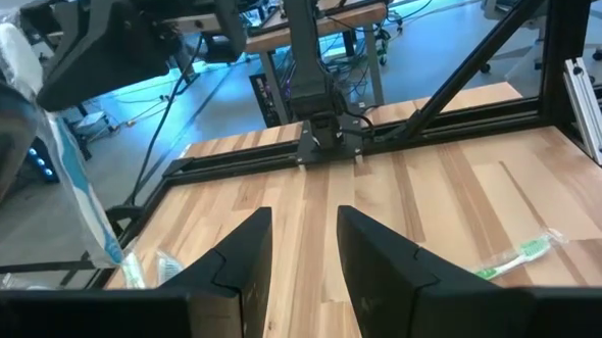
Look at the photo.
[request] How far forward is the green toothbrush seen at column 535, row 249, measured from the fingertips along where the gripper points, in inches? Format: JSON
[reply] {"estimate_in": 8.2}
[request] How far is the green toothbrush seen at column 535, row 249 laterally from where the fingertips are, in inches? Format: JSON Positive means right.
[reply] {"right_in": 10.8}
